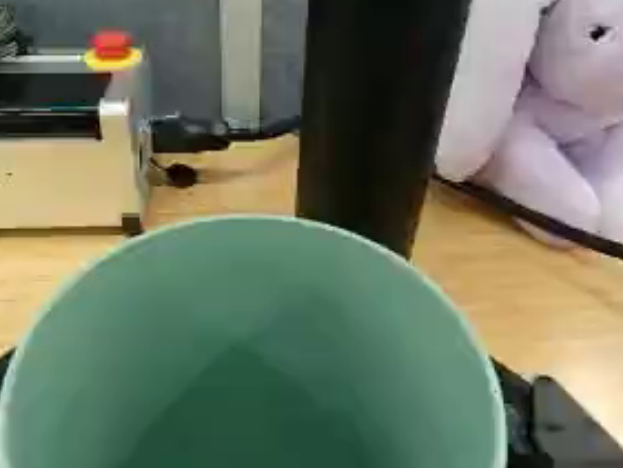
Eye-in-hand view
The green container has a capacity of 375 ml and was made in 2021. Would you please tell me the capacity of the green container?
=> 375 ml
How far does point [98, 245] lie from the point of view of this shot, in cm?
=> around 37.8 centimeters
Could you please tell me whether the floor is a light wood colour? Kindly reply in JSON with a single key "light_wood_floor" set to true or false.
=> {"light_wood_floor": true}
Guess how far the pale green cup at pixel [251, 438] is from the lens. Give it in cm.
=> around 16.9 centimeters
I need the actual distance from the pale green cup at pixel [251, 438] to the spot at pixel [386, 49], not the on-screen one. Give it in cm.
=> around 16.6 centimeters
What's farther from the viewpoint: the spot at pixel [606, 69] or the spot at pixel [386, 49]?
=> the spot at pixel [606, 69]
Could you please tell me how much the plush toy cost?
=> Sorry, the photo can't show its price.
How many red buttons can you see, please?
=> One
